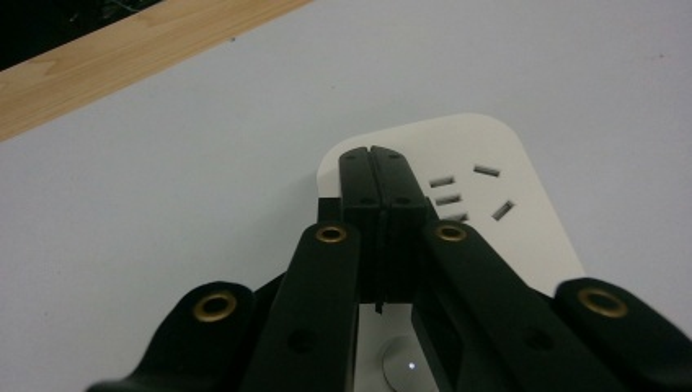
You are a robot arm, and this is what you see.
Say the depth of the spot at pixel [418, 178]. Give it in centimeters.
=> 11.0 cm
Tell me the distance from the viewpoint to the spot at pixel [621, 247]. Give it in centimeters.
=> 12.6 cm
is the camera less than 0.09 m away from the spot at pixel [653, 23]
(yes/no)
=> No
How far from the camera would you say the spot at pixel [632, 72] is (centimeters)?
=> 16.0 cm
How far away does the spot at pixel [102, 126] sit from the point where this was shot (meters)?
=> 0.178 m
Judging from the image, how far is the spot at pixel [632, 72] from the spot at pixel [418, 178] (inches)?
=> 5.1 in
